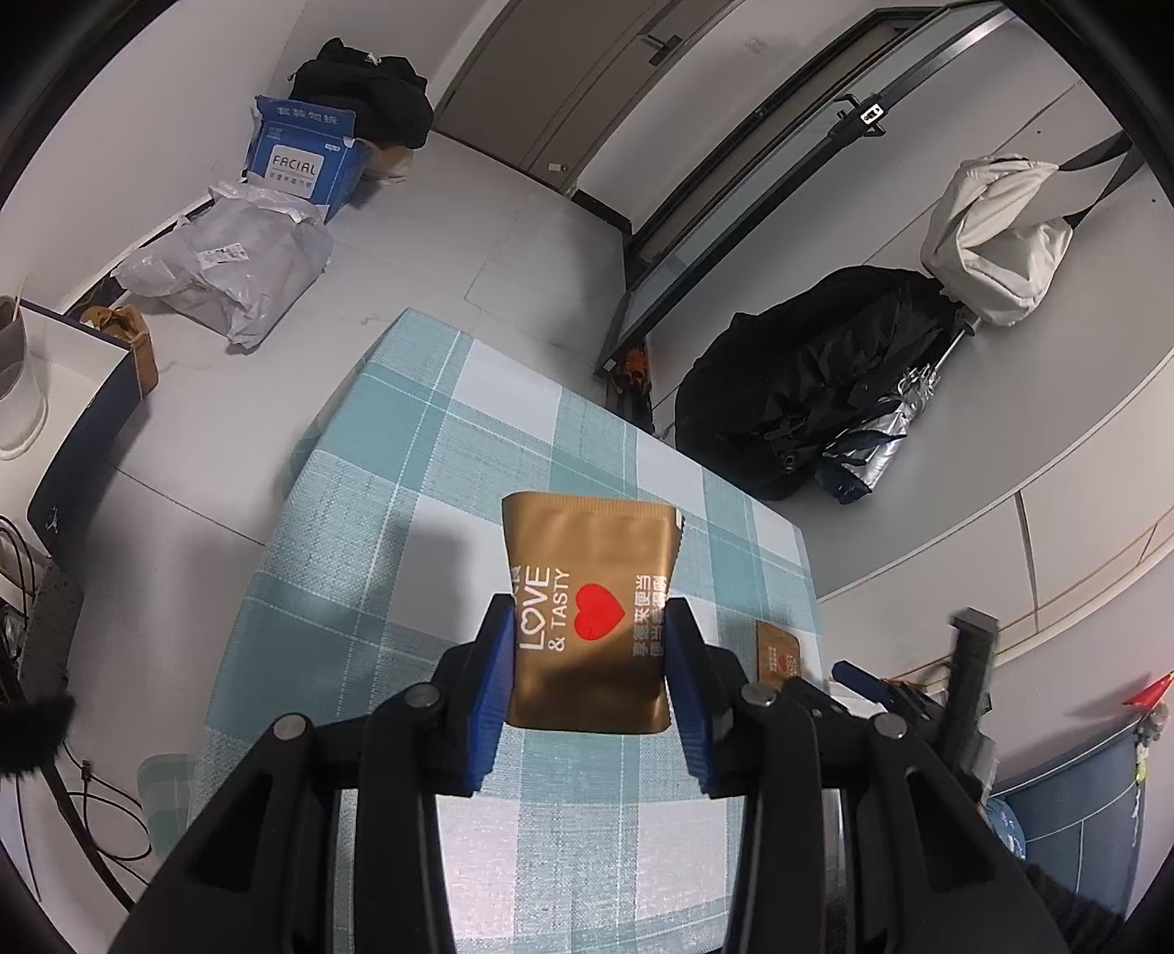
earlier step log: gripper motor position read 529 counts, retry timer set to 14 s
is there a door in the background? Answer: yes, there's a closed one
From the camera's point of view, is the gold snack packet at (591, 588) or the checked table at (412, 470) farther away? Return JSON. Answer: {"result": "checked table"}
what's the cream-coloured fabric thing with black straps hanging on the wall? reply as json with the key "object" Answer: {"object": "bag"}
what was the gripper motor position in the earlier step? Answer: 529 counts
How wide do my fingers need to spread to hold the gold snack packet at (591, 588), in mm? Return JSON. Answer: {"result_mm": 36}
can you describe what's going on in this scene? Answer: a two-fingered gripper is holding a gold packet with a red heart over a table covered in a teal and white checked cloth. another similar packet lies near the table's edge, and a second gripper is partly visible on the right. around the room there are bags and a blue box on the pale floor, a door, and more bags hanging on the wall.
